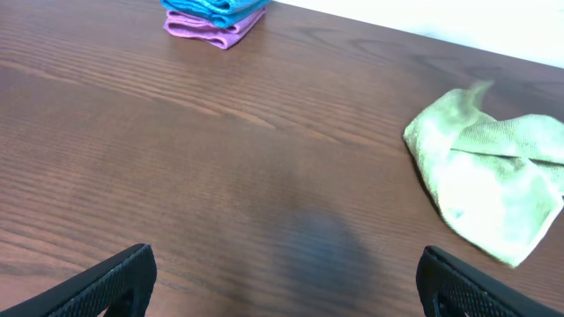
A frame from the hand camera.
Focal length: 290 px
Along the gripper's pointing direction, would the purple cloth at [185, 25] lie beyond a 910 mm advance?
no

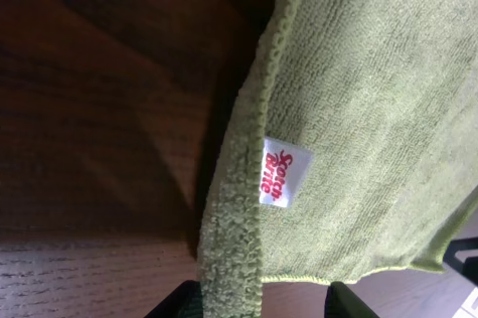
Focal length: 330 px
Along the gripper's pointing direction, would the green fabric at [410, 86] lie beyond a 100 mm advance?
no

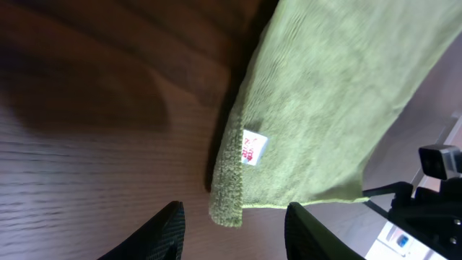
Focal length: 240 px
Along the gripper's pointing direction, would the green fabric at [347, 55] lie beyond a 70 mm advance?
yes

